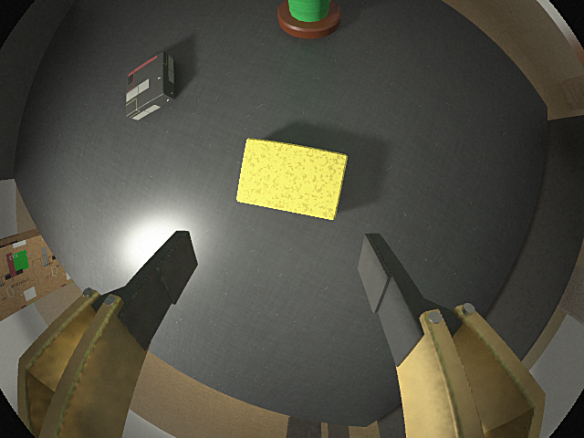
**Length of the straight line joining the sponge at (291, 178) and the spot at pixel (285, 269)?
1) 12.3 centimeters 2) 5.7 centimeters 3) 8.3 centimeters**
1

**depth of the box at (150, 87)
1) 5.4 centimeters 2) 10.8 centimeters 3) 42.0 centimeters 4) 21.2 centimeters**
4

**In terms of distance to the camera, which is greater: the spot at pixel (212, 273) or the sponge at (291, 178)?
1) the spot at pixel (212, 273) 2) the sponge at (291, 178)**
1

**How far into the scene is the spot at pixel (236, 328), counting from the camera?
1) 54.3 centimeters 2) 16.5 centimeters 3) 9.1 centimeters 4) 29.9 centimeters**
4

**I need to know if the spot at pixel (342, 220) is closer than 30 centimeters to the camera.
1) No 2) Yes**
2

